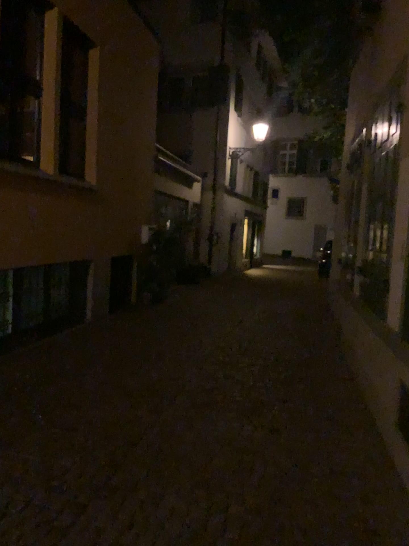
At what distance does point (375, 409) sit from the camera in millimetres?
3688

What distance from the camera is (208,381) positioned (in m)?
4.77

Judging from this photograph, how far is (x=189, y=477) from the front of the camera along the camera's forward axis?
9.66 ft

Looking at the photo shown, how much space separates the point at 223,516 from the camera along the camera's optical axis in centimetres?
257

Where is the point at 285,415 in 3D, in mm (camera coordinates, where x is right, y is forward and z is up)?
(707, 3961, -1287)

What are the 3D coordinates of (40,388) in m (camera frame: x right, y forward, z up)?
(-1.48, 4.14, -1.10)

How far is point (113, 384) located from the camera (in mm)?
4465

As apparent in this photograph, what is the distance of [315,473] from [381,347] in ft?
4.50

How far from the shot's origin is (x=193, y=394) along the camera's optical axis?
4.38m

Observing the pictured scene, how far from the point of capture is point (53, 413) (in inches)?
145

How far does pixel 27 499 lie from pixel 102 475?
18.7 inches

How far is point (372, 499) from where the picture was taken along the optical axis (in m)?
2.74

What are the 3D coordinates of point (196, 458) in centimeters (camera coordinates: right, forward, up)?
(-5, 319, -133)

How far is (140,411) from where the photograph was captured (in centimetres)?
390
